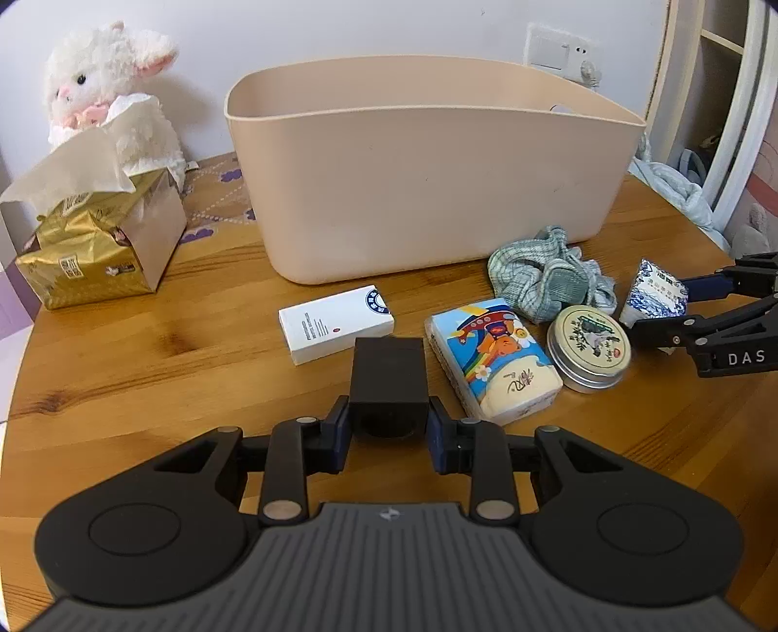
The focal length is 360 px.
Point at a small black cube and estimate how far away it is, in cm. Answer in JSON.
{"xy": [390, 398], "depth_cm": 13.6}
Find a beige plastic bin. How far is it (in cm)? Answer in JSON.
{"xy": [377, 165], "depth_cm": 16.6}
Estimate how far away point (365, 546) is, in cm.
5.1
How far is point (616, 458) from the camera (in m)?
0.072
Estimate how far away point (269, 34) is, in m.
0.315
